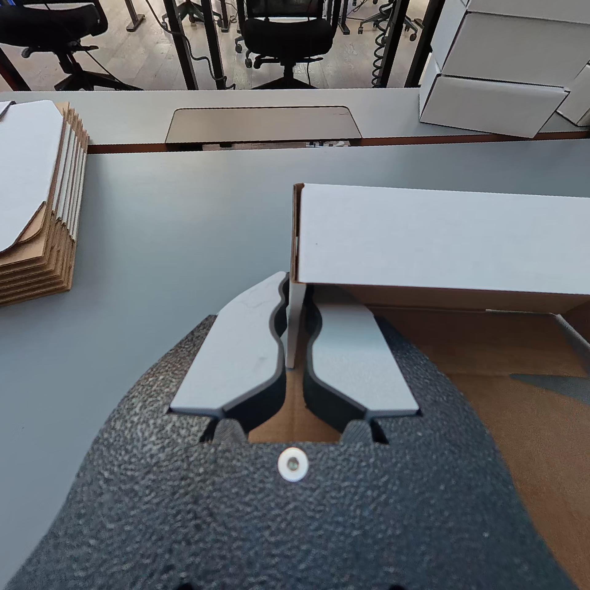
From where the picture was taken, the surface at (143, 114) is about 34.7 cm away.
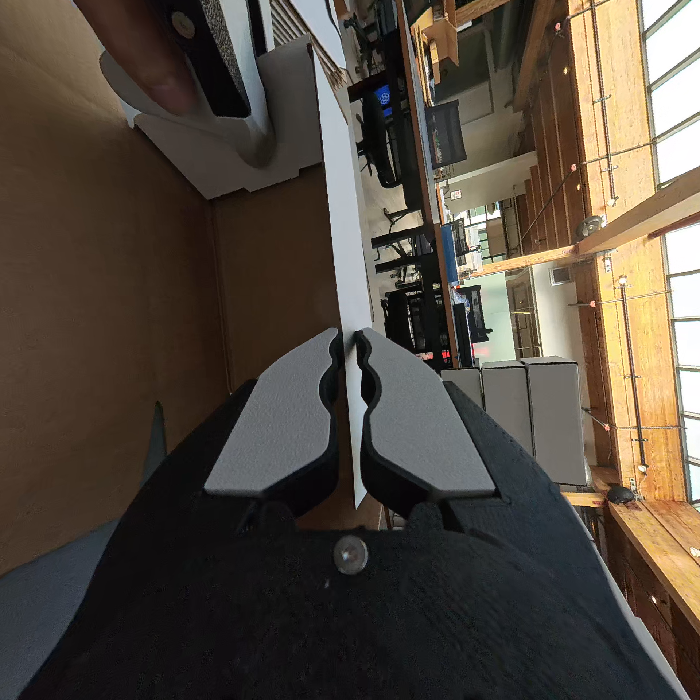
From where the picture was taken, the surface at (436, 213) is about 195.1 cm away.
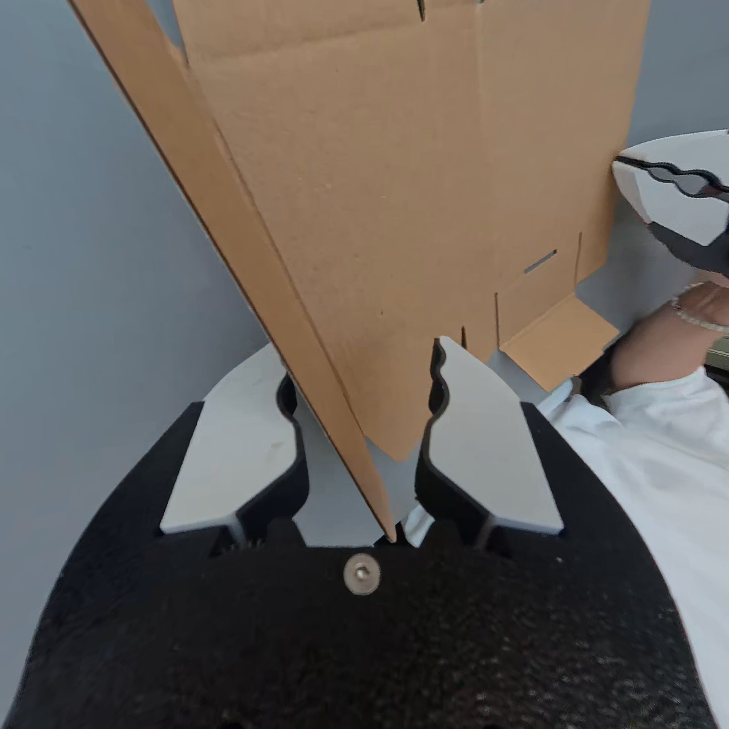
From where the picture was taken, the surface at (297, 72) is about 11.4 cm away.
